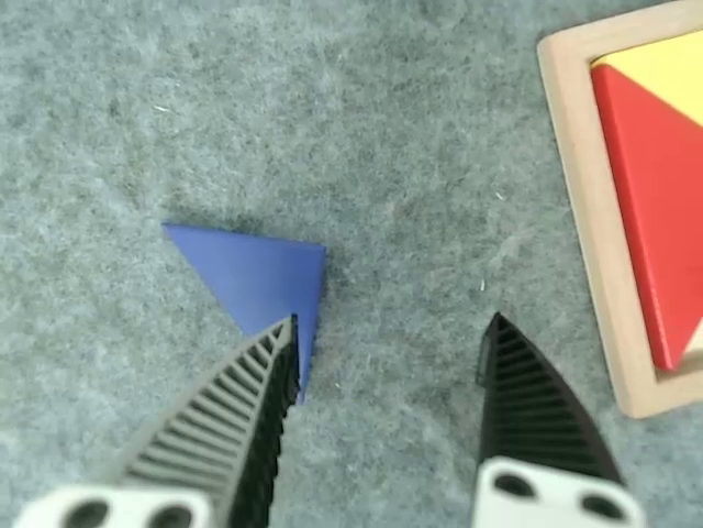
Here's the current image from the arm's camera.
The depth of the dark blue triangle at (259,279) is 0.144 m.
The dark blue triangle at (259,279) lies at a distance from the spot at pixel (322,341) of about 0.029 m.
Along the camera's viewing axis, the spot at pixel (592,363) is 0.164 m out.
